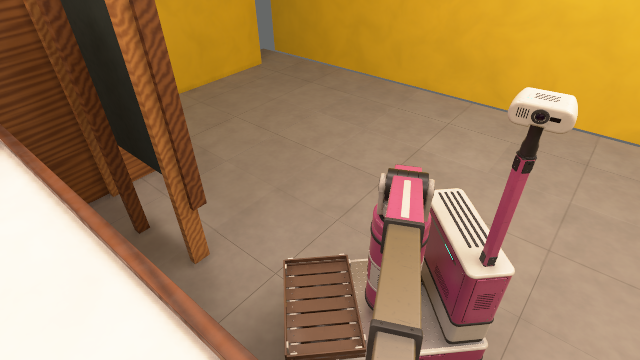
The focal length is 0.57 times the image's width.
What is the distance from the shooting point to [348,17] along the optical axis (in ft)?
15.031

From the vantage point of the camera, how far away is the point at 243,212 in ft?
8.659

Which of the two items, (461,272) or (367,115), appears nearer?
(461,272)

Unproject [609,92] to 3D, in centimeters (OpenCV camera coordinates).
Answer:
(253.9, -76.7, 324.3)

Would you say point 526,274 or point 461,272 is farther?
point 526,274

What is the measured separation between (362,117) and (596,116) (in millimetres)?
2138

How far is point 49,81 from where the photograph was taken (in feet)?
7.474

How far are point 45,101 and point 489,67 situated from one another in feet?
12.500

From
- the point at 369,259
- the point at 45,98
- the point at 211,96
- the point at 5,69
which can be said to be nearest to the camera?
the point at 369,259

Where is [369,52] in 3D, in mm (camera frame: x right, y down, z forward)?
(619, -1593, 4622)

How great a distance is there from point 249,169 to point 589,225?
249.3 cm

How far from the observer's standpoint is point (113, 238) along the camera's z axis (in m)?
0.970

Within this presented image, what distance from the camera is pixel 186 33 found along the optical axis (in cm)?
416.9

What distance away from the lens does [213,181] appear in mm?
2948

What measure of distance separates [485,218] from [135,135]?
2.332m

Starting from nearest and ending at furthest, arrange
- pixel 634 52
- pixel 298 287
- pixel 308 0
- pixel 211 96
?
pixel 298 287 → pixel 634 52 → pixel 211 96 → pixel 308 0

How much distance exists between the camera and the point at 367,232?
96.63 inches

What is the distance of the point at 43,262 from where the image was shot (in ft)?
3.106

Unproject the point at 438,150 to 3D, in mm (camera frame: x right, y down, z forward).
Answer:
(1045, -260, 3263)

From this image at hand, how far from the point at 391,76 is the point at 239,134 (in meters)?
2.123

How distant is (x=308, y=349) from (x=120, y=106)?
1709mm

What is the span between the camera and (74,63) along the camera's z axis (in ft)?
5.984
